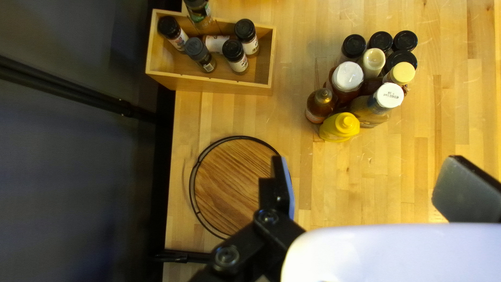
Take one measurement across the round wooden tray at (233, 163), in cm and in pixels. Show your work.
Real span ≈ 24.1 cm
Edge pixels: (208, 230), (245, 136)
Apparent span = √((245 − 208)² + (230 − 136)²) = 101 px
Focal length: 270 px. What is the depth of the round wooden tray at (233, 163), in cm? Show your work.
Distance from the camera = focal length × real span ÷ apparent span = 270 × 24.1 ÷ 101 = 64.4 cm
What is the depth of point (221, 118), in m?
0.695
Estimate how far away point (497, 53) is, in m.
0.613
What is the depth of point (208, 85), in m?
0.641
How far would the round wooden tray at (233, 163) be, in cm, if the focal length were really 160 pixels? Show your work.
Distance from the camera = focal length × real span ÷ apparent span = 160 × 24.1 ÷ 101 = 38.2 cm
